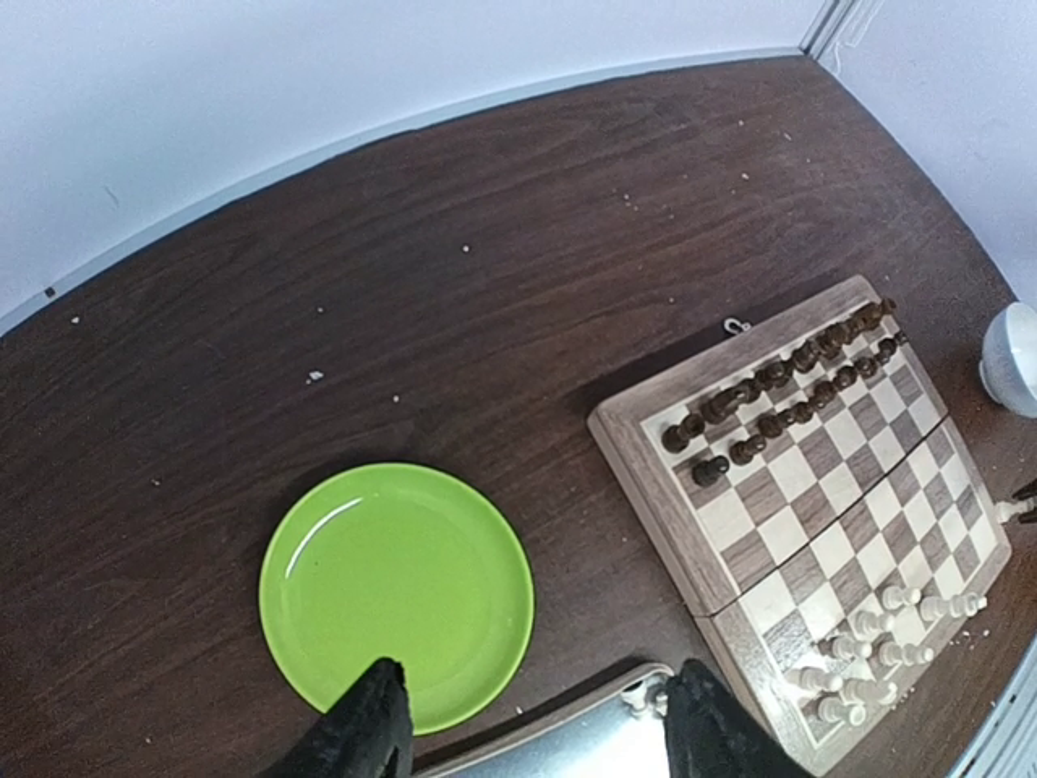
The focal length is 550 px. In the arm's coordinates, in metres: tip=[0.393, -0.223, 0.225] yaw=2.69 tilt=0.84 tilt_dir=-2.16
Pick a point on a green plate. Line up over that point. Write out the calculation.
Green plate: pixel (397, 592)
Going straight down, the gripper lands at: (483, 645)
Gap right in the image ~ -0.048 m
Gap up in the image ~ 0.028 m
Image right, in the arm's axes = (cos(yaw), sin(yaw)) = (cos(2.69), sin(2.69)) = (-0.900, 0.436)
Image up, in the arm's axes = (-sin(yaw), cos(yaw)) = (-0.436, -0.900)
Move = gap right * image right + gap up * image up = -0.048 * (-0.900, 0.436) + 0.028 * (-0.436, -0.900) = (0.031, -0.046) m
New position = tip + move = (0.393, -0.223) + (0.031, -0.046) = (0.424, -0.269) m
Length of the move = sqrt(0.031**2 + (-0.046)**2) = 0.055 m
Lined up before moving (within 0.02 m)? 0.055 >= 0.02, so no
